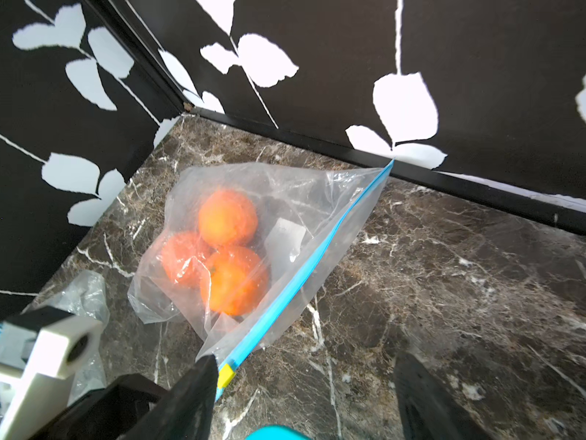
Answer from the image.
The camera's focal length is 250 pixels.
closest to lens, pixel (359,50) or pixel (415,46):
Pixel (415,46)
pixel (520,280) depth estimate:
23 cm
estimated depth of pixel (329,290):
29 cm
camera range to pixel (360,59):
27 cm
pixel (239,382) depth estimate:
28 cm
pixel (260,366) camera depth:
28 cm
